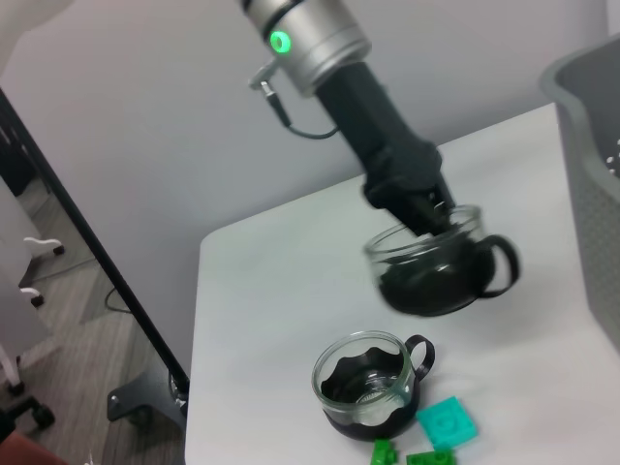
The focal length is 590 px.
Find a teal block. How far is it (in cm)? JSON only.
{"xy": [449, 426], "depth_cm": 40.5}
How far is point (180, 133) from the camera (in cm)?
75.0
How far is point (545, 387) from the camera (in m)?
0.416
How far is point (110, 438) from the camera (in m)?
1.624
